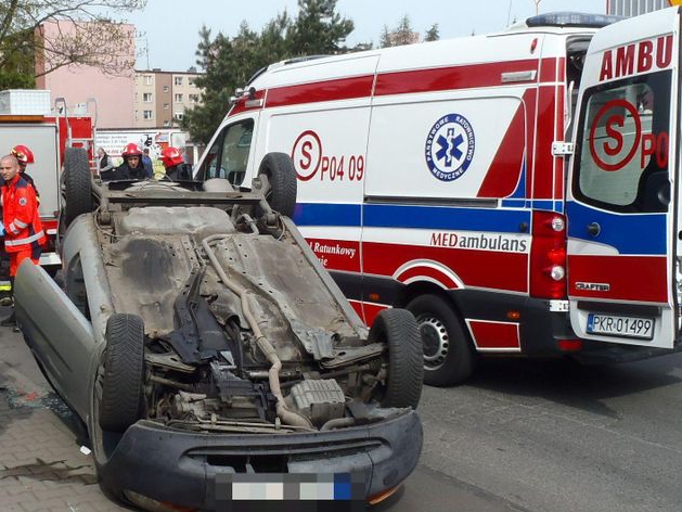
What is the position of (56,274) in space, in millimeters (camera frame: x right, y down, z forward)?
(-2125, 142, 6826)

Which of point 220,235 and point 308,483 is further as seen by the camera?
point 220,235

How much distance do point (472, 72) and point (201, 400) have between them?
3911 mm

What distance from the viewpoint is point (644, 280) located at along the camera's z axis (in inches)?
266

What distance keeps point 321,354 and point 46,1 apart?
30390 millimetres

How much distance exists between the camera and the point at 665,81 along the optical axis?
6.50 meters

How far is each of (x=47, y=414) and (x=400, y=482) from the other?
9.77 feet

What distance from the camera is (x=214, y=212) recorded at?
6.98 metres

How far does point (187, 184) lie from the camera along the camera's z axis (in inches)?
333

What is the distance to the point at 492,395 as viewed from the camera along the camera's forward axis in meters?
7.89

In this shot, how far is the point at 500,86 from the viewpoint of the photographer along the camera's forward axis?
7.44 meters

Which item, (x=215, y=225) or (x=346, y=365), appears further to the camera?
(x=215, y=225)

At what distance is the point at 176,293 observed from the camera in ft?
19.6

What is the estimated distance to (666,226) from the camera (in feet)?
21.7

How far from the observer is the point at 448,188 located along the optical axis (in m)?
7.83

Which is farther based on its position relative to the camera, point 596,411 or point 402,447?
point 596,411

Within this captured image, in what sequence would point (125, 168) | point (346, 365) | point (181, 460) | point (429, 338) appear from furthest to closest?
point (125, 168)
point (429, 338)
point (346, 365)
point (181, 460)

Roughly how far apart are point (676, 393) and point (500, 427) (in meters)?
2.00

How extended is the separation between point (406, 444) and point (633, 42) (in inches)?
138

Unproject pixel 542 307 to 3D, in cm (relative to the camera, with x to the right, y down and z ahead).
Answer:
(152, 39, 726)

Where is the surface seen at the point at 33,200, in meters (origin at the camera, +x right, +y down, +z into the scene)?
(-3.16, -0.57, 9.33)

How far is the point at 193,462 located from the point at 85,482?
1105 mm

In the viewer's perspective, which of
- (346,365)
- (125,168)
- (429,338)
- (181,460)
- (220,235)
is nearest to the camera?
(181,460)
